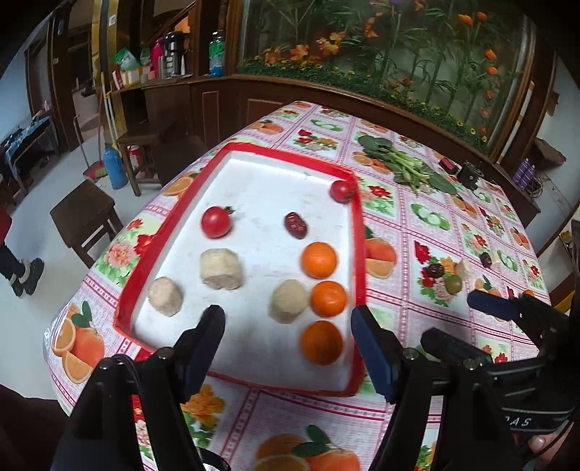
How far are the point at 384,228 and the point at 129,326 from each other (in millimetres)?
320

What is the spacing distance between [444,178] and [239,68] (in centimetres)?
129.5

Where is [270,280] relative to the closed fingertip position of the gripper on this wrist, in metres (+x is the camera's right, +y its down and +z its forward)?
(-0.015, -0.006, 0.080)

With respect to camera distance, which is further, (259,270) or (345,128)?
(345,128)

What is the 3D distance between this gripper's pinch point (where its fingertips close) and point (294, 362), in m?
0.069

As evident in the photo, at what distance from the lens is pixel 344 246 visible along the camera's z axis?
0.254 m

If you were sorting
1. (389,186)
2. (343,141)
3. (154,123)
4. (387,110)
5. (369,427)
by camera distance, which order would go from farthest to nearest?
(154,123)
(387,110)
(343,141)
(389,186)
(369,427)

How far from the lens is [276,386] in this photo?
152 millimetres

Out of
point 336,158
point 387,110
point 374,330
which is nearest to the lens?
point 374,330

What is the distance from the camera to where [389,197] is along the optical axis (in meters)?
0.337

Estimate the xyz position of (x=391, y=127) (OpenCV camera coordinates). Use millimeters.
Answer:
(599, -702, 1034)

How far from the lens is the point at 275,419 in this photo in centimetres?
13.5

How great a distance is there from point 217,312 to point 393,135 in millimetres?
654

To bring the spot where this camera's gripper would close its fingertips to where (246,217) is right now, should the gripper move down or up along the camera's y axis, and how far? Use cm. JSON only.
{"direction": "up", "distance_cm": 7.2}

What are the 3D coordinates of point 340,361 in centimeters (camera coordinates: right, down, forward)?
(4.6, 9.6, 17.1)

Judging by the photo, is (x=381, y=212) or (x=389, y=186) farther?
(x=389, y=186)

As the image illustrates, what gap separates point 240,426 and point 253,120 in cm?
147.7

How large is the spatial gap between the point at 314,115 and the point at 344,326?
21.59 inches

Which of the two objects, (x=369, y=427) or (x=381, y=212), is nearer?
(x=369, y=427)

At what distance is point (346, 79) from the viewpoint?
3.167ft

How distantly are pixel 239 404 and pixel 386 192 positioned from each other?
36.2 centimetres

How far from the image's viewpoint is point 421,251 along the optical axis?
0.886ft

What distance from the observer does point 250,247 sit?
9.08 inches

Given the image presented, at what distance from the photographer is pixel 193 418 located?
0.123 m

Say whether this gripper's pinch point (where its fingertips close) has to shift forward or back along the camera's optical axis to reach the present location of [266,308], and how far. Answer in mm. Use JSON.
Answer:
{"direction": "forward", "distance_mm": 61}

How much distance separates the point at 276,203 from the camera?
0.912ft

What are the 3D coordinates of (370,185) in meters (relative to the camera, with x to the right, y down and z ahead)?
(0.142, -0.109, 0.348)
